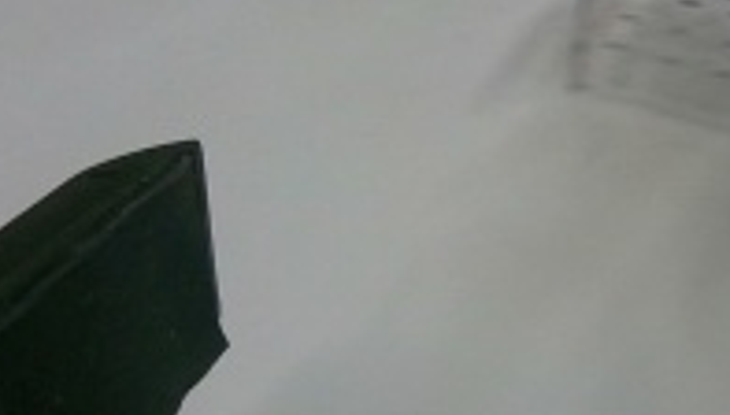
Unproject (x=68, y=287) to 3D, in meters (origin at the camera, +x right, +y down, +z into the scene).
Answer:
(-0.023, 0.006, 0.072)

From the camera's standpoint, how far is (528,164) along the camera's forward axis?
0.328 m

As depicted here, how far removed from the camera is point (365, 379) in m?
0.269

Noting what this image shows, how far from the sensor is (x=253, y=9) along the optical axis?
0.415m

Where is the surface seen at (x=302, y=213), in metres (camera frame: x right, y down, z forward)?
(-0.022, 0.002, 0.320)

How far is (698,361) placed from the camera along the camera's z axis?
259 millimetres

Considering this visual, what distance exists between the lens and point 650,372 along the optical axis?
25.9 centimetres

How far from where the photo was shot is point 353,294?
0.292 m

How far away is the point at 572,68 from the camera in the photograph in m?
0.355

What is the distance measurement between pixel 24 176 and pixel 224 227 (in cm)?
8.7

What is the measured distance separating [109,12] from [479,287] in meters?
0.244

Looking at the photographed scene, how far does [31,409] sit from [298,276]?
231 millimetres

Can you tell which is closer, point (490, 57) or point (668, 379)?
point (668, 379)

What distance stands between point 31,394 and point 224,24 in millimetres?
358

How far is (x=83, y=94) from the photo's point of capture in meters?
0.378

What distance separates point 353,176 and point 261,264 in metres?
0.054

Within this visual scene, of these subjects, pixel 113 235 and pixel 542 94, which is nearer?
pixel 113 235

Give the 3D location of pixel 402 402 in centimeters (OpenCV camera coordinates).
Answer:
(1.3, 6.1, 26.2)

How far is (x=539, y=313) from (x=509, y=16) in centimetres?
18.1

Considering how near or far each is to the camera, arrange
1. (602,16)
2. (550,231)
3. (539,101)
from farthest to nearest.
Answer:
(539,101) → (602,16) → (550,231)

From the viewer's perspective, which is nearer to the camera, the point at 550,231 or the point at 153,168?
the point at 153,168

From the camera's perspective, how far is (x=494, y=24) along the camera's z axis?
0.397 meters

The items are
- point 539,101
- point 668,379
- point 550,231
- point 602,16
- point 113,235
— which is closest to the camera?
point 113,235
